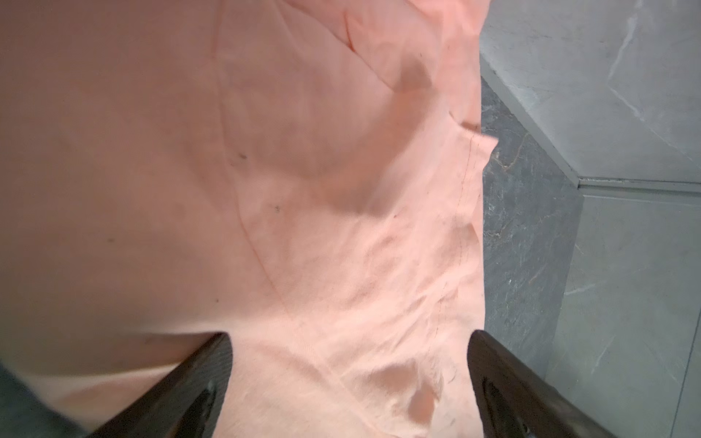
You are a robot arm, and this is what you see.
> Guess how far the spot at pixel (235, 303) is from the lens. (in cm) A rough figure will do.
around 10 cm
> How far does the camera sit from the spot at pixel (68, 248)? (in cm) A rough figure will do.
around 7 cm
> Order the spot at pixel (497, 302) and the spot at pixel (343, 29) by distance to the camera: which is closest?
the spot at pixel (343, 29)
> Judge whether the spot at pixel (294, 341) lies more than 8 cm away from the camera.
yes
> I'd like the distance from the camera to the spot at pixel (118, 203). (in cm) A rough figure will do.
around 7 cm
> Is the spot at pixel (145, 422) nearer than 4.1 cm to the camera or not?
no
